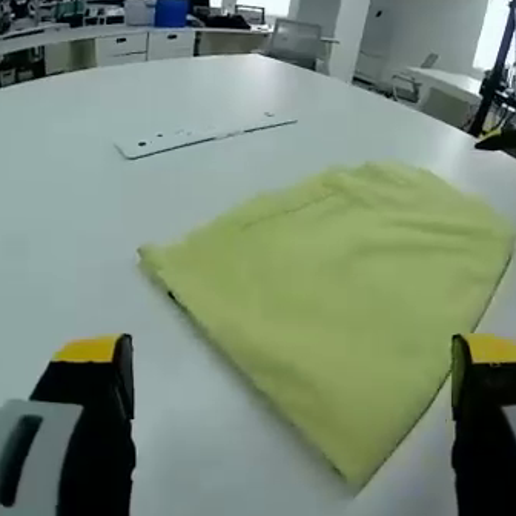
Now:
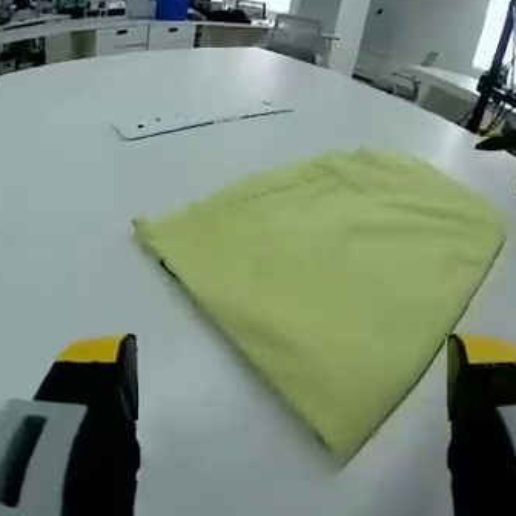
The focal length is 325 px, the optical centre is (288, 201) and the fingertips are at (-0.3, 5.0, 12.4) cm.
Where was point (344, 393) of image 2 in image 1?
[356, 422]
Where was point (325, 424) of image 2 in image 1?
[338, 453]
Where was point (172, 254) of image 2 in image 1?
[180, 283]
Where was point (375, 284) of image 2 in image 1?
[384, 308]
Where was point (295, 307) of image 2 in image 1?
[305, 335]
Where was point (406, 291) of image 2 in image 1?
[415, 312]
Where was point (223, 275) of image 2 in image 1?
[232, 305]
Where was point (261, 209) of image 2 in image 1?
[268, 232]
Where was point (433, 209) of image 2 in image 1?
[441, 225]
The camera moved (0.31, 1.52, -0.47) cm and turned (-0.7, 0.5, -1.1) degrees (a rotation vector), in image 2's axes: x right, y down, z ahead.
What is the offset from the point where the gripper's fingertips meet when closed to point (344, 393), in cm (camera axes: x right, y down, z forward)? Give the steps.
In image 1: (356, 422)
Lens distortion: too large to triangulate
Estimated depth: about 15.0 cm
Right of the camera: about 3.0 cm
Down from the camera: about 10.3 cm
From the fingertips = (right, down, depth) - fingertips = (3.0, 10.3, 15.0) - (-0.3, 5.0, 12.4) = (3.3, 5.3, 2.6) cm
Between the fingers? no
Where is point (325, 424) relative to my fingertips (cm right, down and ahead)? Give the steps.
In image 1: (338, 453)
Lens distortion: too large to triangulate
Estimated depth: about 13.4 cm
Right of the camera: about 1.9 cm
Down from the camera: about 11.1 cm
From the fingertips = (right, down, depth) - fingertips = (1.9, 11.1, 13.4) - (-0.3, 5.0, 12.4) = (2.2, 6.1, 1.0) cm
Between the fingers? no
